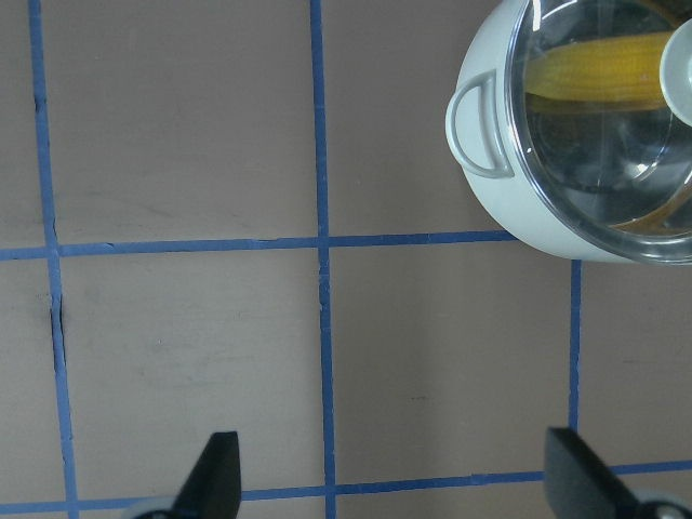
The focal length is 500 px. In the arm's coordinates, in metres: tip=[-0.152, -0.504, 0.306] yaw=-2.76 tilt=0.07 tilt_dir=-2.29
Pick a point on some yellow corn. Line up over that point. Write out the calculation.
Yellow corn: pixel (609, 69)
Going straight down, the gripper lands at: (342, 299)
Gap right in the picture ≈ 0.196 m
Gap up in the picture ≈ 0.183 m
Picture right, in the arm's axes = (cos(yaw), sin(yaw)) = (cos(-2.76), sin(-2.76)) = (-0.928, -0.372)
Picture up, in the arm's axes = (-sin(yaw), cos(yaw)) = (0.372, -0.928)
Move = gap right · picture right + gap up · picture up = 0.196 · (-0.928, -0.372) + 0.183 · (0.372, -0.928) = (-0.114, -0.243) m
Target = tip + move = (-0.152, -0.504) + (-0.114, -0.243) = (-0.266, -0.747) m
Length of the move = √((-0.114)² + (-0.243)²) = 0.268 m
Lined up before moving (within 0.02 m)? 0.268 ≥ 0.02, so no
